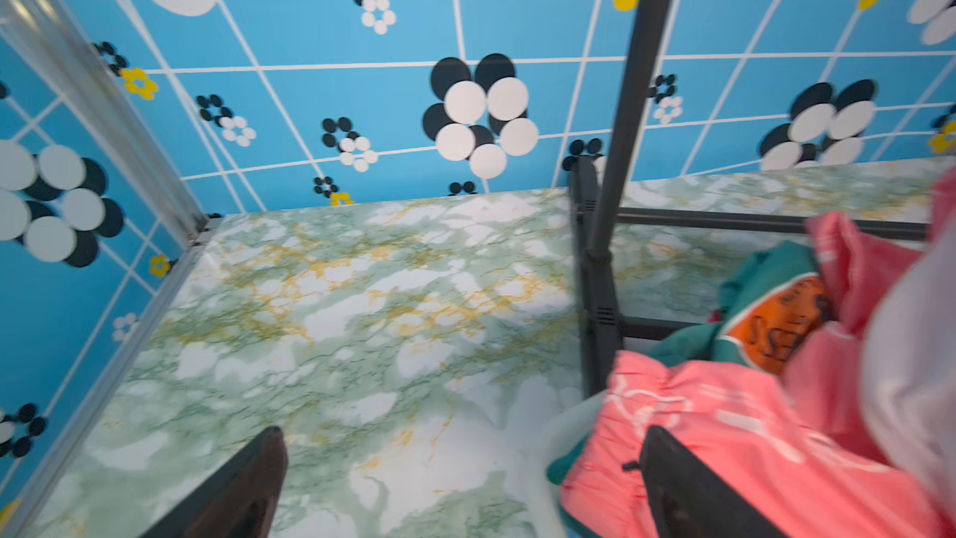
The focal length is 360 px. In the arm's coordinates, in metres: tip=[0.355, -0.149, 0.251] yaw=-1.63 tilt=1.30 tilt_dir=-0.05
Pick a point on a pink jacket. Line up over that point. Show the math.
Pink jacket: at (732, 440)
Spot straight below the gripper: below the image
Gap right in the image ≈ 0.112 m
Gap up in the image ≈ 0.023 m
Image right, in the arm's axes = (cos(yaw), sin(yaw)) = (cos(-1.63), sin(-1.63)) = (-0.059, -0.998)
Image up, in the arm's axes = (-sin(yaw), cos(yaw)) = (0.998, -0.059)
Move = gap right × image right + gap up × image up = 0.112 × (-0.059, -0.998) + 0.023 × (0.998, -0.059) = (0.016, -0.113) m
New position = tip + move = (0.355, -0.149) + (0.016, -0.113) = (0.371, -0.262) m
Distance to move = √(0.016² + (-0.113)²) = 0.114 m
Lined up to begin with (within 0.02 m)? 0.114 ≥ 0.02, so no
